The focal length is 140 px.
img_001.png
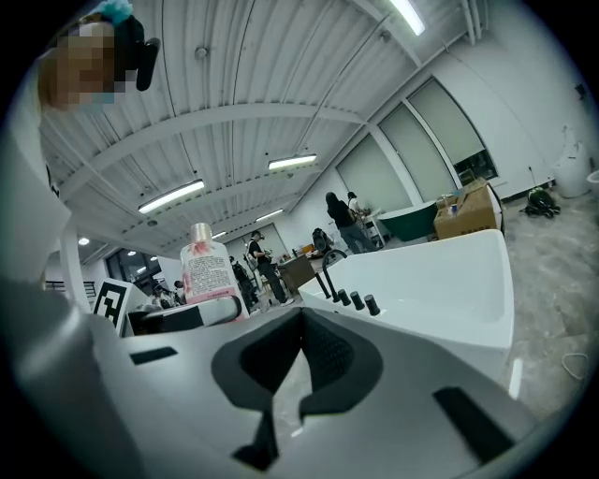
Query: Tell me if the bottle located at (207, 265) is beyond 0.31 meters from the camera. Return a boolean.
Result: False
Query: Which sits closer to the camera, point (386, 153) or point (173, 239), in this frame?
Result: point (386, 153)
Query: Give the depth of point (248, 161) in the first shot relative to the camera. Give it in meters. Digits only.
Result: 2.61
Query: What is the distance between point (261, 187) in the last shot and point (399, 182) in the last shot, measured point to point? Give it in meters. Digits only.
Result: 3.68
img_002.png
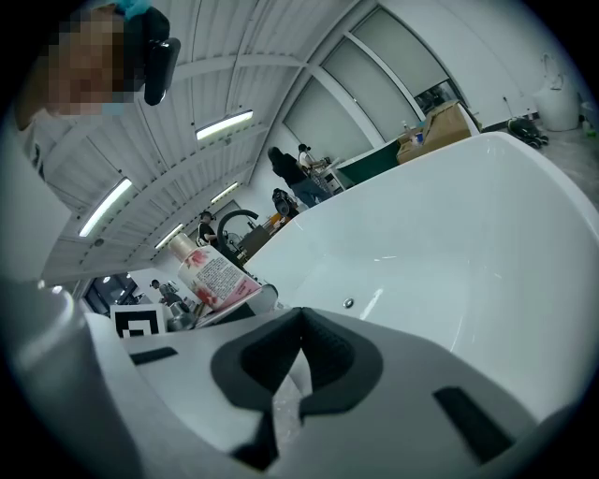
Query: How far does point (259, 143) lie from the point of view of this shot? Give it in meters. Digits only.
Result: 4.00
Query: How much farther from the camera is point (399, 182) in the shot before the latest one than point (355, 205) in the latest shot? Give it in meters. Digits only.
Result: 2.05
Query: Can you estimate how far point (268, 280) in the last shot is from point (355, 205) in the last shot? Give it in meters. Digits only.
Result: 0.89
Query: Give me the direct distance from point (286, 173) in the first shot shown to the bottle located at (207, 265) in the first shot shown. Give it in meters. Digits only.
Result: 4.02
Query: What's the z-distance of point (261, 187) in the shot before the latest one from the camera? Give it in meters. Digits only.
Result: 3.95
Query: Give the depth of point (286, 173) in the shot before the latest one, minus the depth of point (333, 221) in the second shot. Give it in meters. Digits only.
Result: 2.71
